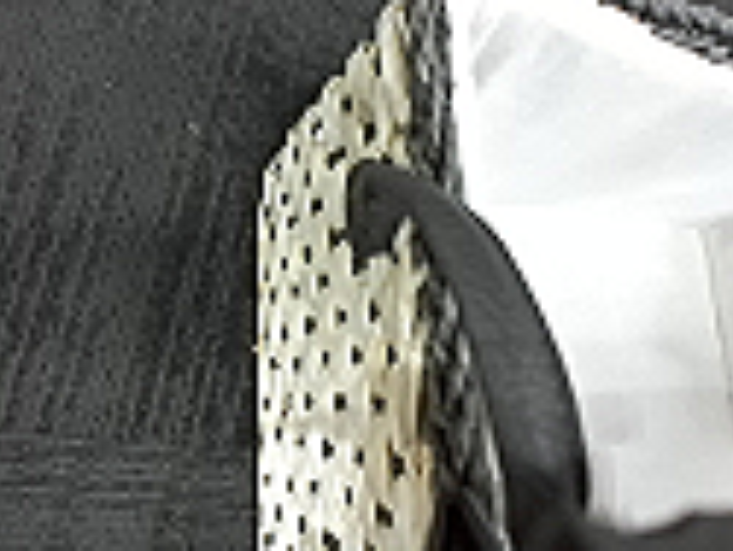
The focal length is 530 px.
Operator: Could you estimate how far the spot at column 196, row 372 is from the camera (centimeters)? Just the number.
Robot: 27.2
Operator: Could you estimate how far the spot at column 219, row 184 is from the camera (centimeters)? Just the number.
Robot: 29.1
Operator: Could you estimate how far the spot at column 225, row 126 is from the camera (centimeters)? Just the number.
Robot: 29.8
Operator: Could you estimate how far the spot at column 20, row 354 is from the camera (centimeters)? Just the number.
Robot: 24.1
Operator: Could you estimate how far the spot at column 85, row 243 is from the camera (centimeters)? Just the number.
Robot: 25.9
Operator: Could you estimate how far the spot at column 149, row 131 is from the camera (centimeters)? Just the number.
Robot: 27.9
